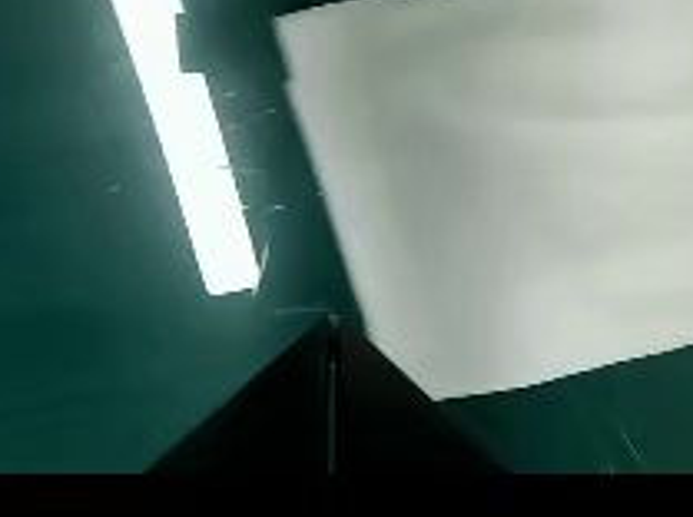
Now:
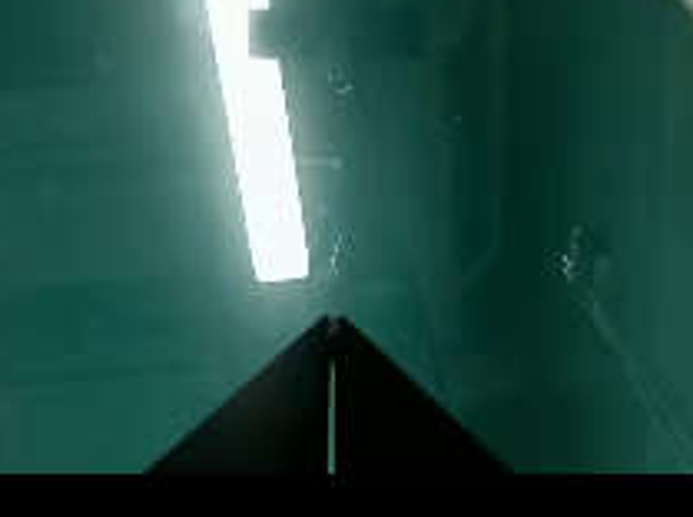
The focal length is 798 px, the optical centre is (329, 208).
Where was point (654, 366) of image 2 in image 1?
[487, 434]
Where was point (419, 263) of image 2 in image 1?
[222, 359]
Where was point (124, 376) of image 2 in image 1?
out of view
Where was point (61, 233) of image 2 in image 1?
out of view
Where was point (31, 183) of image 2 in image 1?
out of view
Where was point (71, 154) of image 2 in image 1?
out of view
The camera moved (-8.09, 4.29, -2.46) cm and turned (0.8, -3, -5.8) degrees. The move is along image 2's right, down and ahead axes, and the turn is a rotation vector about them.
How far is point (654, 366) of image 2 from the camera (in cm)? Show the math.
Match in image 1: (487, 434)
Lens distortion: small
Corrected for the turn = (487, 434) rotated by (-0.8, 3, 5.8) degrees = (507, 466)
Shift in x = 507 - 654 = -147 px
Pixels from centre = 507 - 329 = 178 px
Depth = (focal length · move right - pixels from centre · move ahead) / shift = (798 · (-8.09) - 178 · (-2.46)) / (-147) = (-6455.82 - (-437.88)) / (-147) = -6017.94 / (-147) = 40.9 cm
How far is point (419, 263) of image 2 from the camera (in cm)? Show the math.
Match in image 1: (222, 359)
Lens distortion: small
Corrected for the turn = (222, 359) rotated by (-0.8, 3, 5.8) degrees = (249, 360)
Shift in x = 249 - 419 = -170 px
Pixels from centre = 249 - 329 = -80 px
Depth = (focal length · move right - pixels from centre · move ahead) / shift = (798 · (-8.09) - (-80) · (-2.46)) / (-170) = (-6455.82 - 196.8) / (-170) = -6652.62 / (-170) = 39.1 cm
